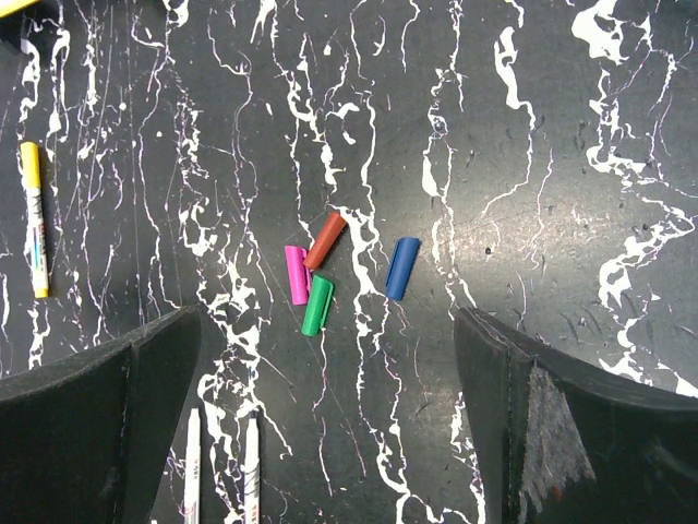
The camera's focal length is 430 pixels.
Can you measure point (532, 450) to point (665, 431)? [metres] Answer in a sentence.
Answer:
The distance is about 0.040m.
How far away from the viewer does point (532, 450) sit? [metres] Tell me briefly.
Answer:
0.089m or so.
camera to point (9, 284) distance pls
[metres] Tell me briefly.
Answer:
Looks like 0.401m.
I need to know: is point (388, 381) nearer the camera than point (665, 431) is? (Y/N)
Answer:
N
